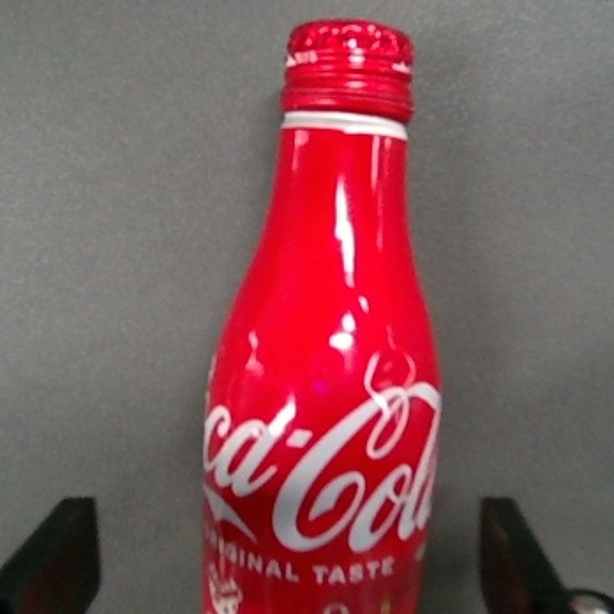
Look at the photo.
* **the bottle camera depth (cm):** 12.8
* **Image-frame vertical shift to point the fingers at the bottle:** up
* **end effector lateral offset to the bottle (cm; positive means left):** -1.0
